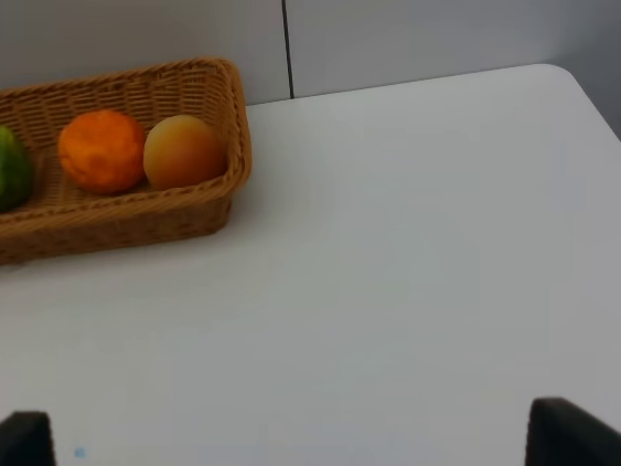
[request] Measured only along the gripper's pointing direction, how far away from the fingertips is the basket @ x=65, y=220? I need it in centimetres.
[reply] 36.7
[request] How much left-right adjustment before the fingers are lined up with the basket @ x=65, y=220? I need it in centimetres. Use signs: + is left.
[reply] +15.0
